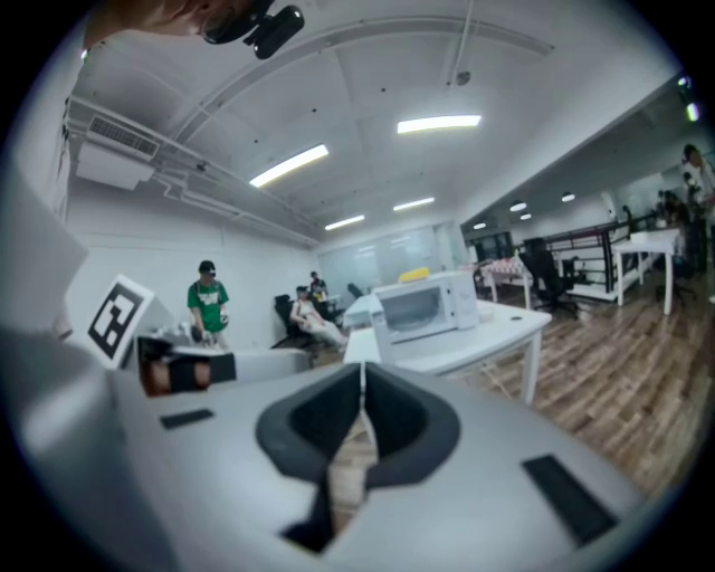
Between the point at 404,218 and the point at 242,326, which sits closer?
the point at 242,326

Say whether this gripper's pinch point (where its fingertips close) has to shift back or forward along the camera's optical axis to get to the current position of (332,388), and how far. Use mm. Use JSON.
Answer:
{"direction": "back", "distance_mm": 34}

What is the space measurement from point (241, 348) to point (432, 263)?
229.63 inches

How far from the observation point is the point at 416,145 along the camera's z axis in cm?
309.4

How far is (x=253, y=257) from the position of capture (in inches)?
133.90

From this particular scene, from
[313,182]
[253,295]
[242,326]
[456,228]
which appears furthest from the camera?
[456,228]

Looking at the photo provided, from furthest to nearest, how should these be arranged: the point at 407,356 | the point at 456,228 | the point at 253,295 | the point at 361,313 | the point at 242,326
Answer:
the point at 456,228, the point at 253,295, the point at 242,326, the point at 361,313, the point at 407,356

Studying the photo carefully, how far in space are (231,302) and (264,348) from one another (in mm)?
1169

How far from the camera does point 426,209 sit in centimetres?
545.4

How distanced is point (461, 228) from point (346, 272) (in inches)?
173.23

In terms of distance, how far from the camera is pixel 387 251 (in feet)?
18.791

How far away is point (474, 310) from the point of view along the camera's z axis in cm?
64.3

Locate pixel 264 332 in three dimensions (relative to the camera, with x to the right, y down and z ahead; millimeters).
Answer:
(-2071, 1090, 3218)

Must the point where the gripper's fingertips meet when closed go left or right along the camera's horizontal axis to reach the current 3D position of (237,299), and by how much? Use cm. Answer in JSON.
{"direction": "left", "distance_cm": 235.0}

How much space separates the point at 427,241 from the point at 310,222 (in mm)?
4060

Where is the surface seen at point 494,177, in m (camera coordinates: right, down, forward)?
(2.999, -2.355, 2.838)

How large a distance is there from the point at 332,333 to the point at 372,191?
14.674ft

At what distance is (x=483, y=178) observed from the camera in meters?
3.212

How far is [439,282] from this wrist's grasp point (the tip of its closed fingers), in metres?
0.679

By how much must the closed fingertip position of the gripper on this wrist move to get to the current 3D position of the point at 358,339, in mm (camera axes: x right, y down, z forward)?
(-11, 276, 820)

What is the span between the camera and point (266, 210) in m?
3.689

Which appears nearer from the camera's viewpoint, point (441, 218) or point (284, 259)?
point (284, 259)

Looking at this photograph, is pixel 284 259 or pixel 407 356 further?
pixel 284 259

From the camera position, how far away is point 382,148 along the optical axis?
3.087 m

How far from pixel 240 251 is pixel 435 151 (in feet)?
16.445

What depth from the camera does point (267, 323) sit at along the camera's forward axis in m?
3.398

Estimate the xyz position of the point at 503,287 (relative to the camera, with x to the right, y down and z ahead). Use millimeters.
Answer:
(3599, 161, 3525)
